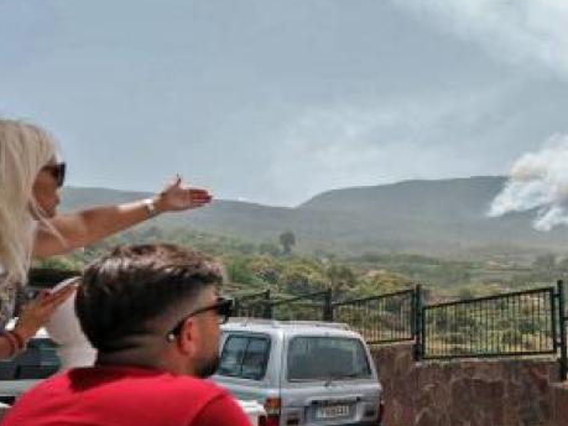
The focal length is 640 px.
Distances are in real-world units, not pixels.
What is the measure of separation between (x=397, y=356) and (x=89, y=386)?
10.6m

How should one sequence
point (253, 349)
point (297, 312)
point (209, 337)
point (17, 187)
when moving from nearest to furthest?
point (209, 337) < point (17, 187) < point (253, 349) < point (297, 312)

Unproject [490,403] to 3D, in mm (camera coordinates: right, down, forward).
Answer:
(2958, 2711, 8736)

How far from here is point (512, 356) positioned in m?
8.59

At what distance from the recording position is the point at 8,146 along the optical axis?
73.6 inches

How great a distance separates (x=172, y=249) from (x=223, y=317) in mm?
210

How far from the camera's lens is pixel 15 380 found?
7584 millimetres

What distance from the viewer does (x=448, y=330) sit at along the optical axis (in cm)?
1050

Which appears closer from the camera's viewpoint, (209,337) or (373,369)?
(209,337)

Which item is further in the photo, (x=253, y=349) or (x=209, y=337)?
(x=253, y=349)

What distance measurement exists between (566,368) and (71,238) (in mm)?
7064

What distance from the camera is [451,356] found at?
10.1 meters

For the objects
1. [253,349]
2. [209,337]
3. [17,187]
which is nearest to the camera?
[209,337]

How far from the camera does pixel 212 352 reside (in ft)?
5.03

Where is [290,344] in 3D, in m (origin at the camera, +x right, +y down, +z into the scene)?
(0.17, 1.40, 7.18)

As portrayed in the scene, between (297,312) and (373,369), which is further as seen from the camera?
(297,312)

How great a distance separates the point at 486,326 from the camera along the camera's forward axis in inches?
376

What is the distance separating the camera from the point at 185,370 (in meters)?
1.48

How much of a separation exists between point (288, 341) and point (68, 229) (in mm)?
4971

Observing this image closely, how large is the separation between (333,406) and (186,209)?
4.87m

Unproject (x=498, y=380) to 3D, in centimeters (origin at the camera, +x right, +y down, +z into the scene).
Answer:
(304, 238, 864)

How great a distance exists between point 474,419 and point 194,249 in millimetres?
8553

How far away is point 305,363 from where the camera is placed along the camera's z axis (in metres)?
7.25
